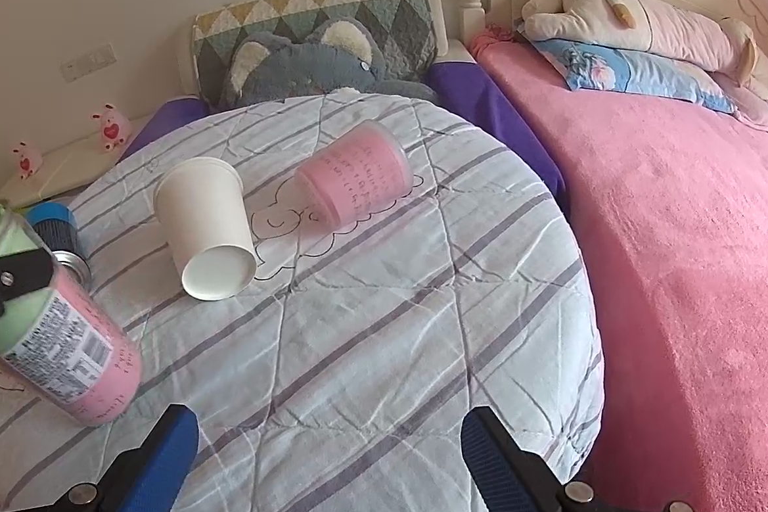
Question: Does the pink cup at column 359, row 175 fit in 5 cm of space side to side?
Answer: Nope

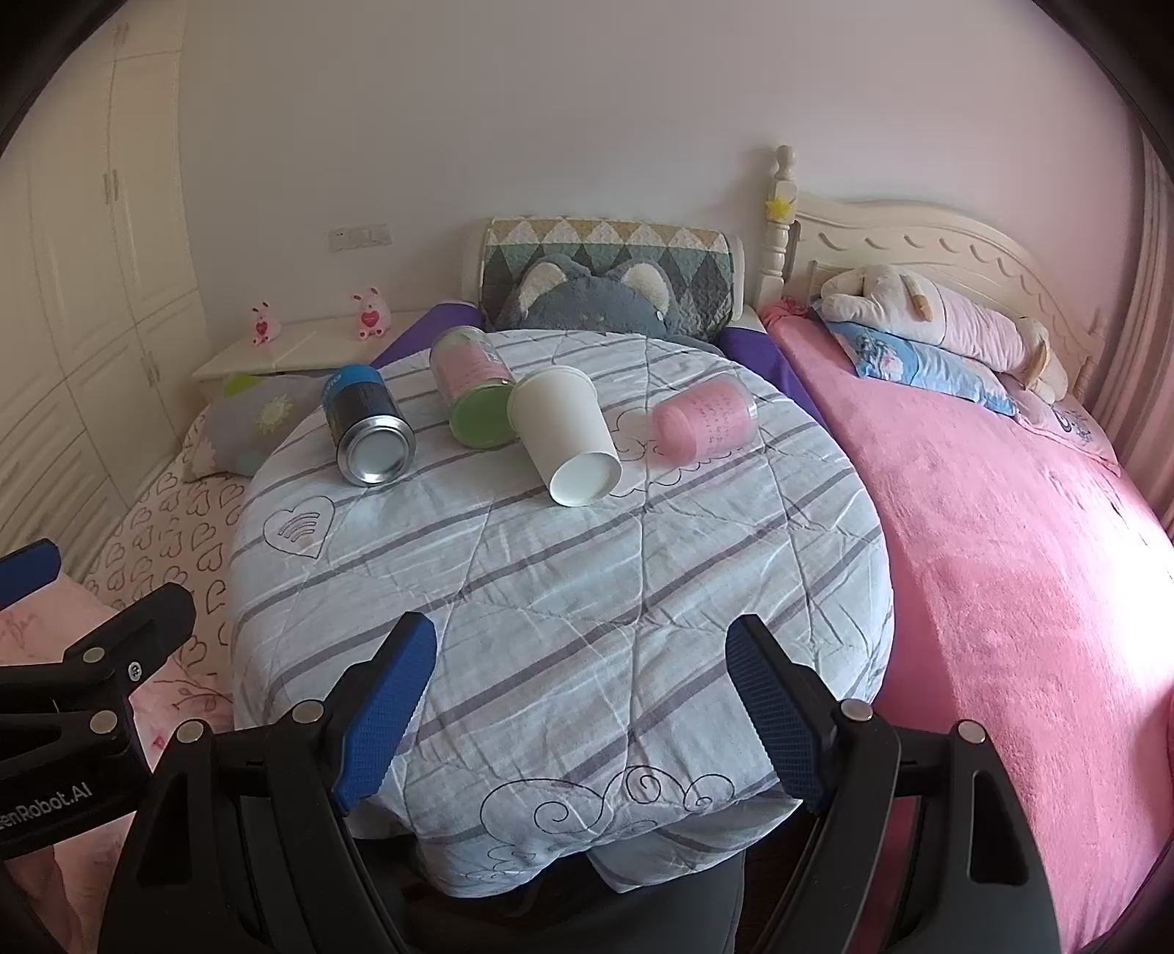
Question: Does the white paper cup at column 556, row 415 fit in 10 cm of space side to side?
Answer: Yep

